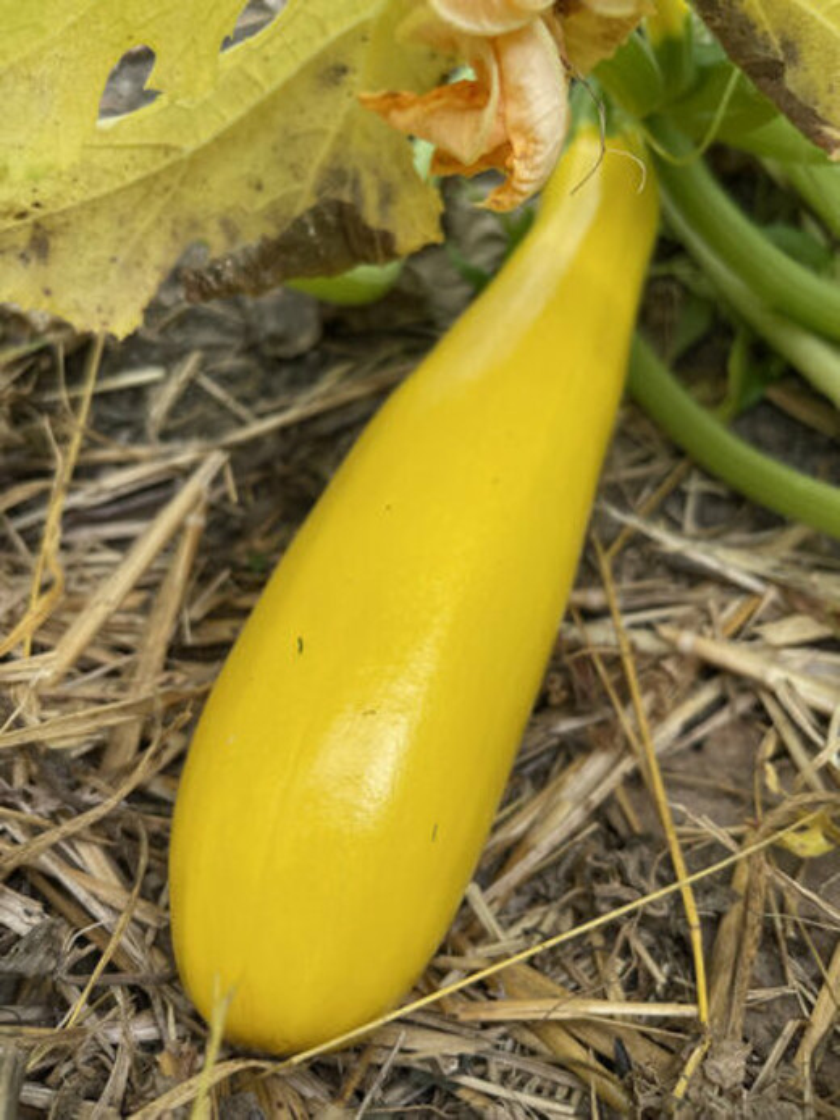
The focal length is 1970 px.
Give the depth of the dry grass blade at (453,988) relative to the camera.
(1) 39 centimetres
(2) 85 centimetres
1
Depth to the orange flower petal at (530,110), please.
(1) 5 centimetres
(2) 9 centimetres
(3) 38 centimetres
(4) 19 centimetres
3
So how far away from us is the yellow zucchini at (411,640) in this picture?
(1) 39 centimetres
(2) 19 centimetres
1
I'm trying to figure out if the spot at pixel (604,731) or the spot at pixel (356,918) is closer to the camera. Which?
(1) the spot at pixel (356,918)
(2) the spot at pixel (604,731)
1
Distance of the spot at pixel (76,233) from the lens?
(1) 22 centimetres
(2) 11 centimetres
(3) 43 centimetres
3
Say the depth of the spot at pixel (107,852).
(1) 129 centimetres
(2) 24 centimetres
(3) 42 centimetres
(4) 73 centimetres
3
